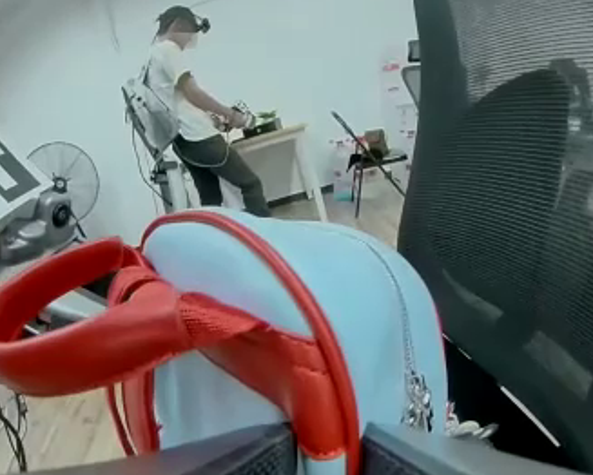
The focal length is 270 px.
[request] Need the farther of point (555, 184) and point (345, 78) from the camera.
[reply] point (345, 78)
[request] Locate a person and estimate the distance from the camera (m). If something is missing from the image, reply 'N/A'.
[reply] (182, 80), 1.34 meters
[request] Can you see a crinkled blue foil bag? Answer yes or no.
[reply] no
